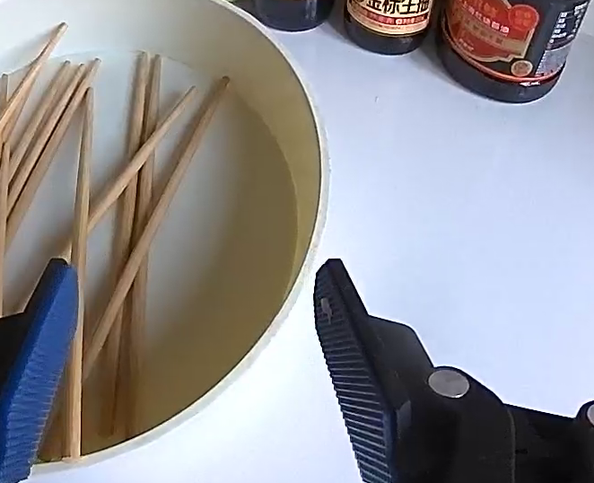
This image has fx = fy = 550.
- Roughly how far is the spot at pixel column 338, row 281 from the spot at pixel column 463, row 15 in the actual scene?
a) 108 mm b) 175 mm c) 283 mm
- c
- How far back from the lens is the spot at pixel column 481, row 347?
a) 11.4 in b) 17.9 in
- a
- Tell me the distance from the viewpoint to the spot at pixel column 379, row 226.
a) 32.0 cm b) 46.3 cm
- a
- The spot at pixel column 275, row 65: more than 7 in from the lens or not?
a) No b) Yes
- b
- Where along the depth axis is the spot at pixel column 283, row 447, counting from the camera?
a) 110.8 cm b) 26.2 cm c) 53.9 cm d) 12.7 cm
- b
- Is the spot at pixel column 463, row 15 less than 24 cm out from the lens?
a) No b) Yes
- a
